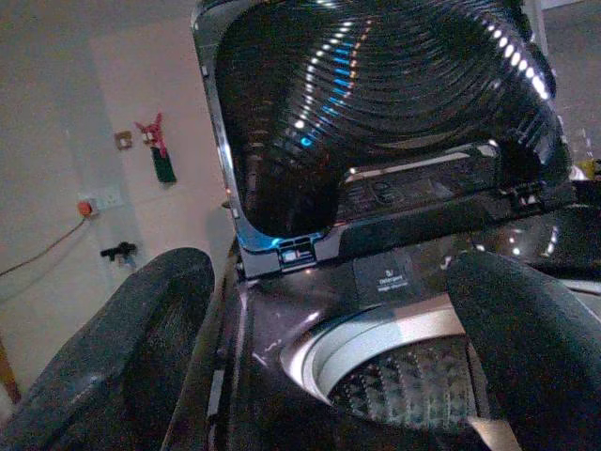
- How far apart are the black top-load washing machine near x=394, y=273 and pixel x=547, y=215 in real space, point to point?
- A straight line from the black top-load washing machine near x=394, y=273 to pixel x=547, y=215 would be 0.245 m long.
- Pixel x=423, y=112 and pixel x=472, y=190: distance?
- Measured point to point, pixel x=423, y=112 and pixel x=472, y=190 are 0.151 m apart.
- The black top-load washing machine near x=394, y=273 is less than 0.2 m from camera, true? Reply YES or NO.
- NO
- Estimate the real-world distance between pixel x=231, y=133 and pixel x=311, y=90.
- The 3D distance between pixel x=231, y=133 and pixel x=311, y=90 comes to 0.122 m.
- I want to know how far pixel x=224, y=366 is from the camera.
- The distance between the lens and pixel x=224, y=366 is 0.303 m.
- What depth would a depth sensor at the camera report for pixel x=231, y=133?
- Pixel x=231, y=133 sits 0.525 m from the camera.
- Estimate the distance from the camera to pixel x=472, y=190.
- The image puts pixel x=472, y=190 at a depth of 0.570 m.
